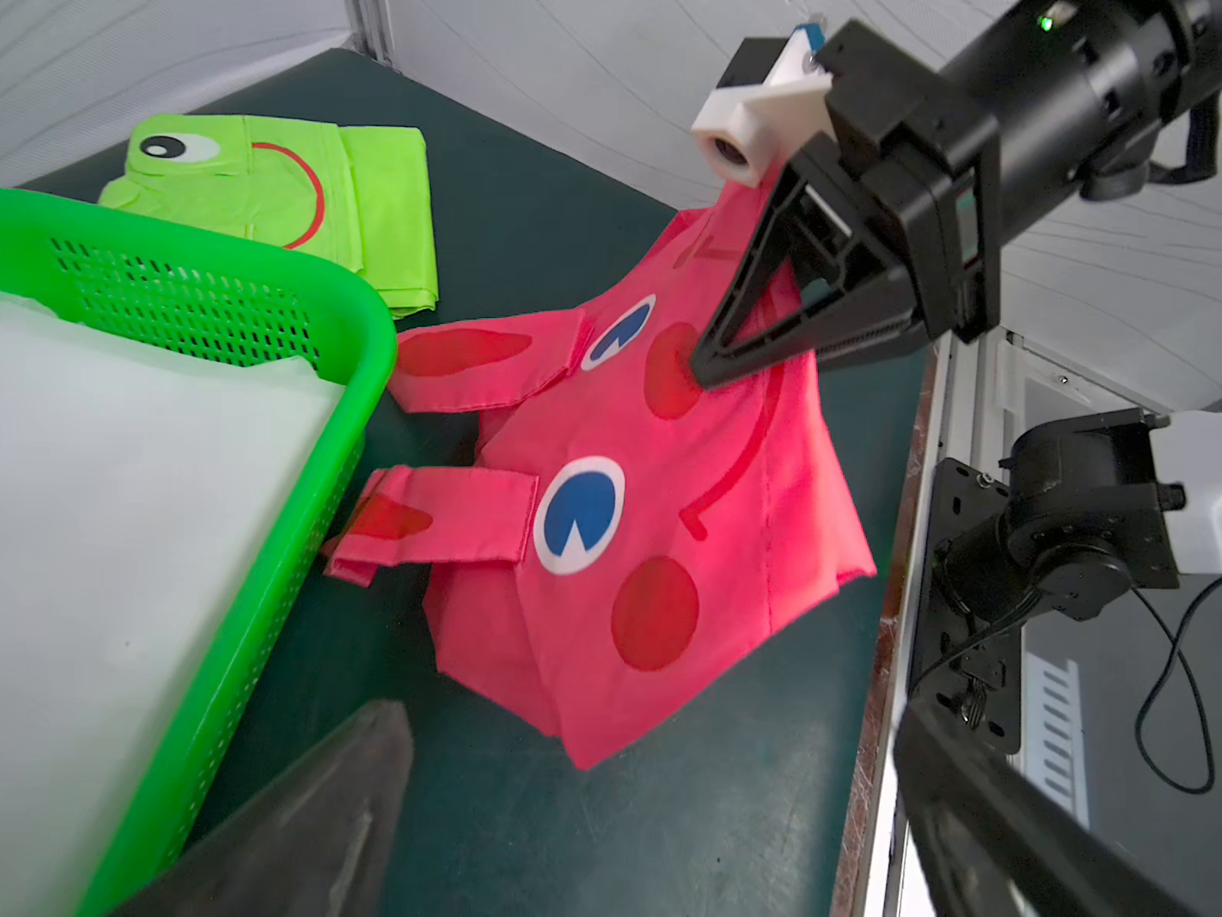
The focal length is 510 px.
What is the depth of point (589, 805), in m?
0.26
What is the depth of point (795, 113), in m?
0.20
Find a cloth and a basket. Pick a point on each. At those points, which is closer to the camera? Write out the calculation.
Cloth: at (318, 189), depth ≈ 43.0 cm
Basket: at (180, 288), depth ≈ 29.5 cm
Compare the depths: 29.5 < 43.0
Closer to the camera: basket
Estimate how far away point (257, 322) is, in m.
0.30
